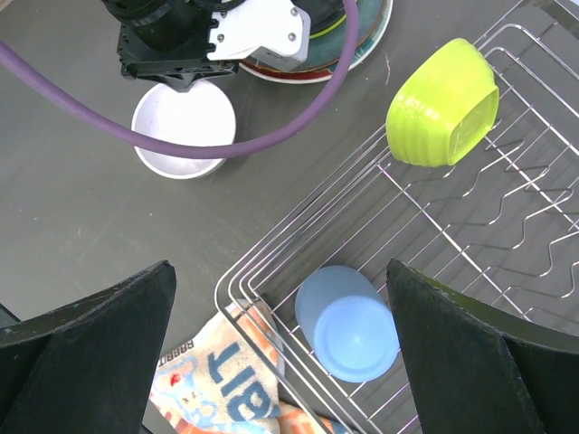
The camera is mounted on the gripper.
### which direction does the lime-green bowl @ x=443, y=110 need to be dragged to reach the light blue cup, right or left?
left

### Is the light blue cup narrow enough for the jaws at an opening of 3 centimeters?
no

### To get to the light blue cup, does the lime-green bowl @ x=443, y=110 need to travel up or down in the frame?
down

